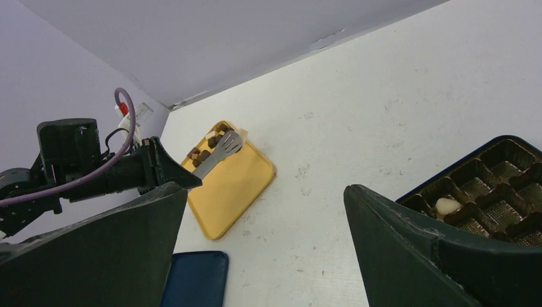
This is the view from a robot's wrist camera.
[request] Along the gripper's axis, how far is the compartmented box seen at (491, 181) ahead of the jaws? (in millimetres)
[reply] 125mm.
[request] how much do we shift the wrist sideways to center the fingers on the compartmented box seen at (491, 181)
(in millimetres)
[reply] 304mm to the right.
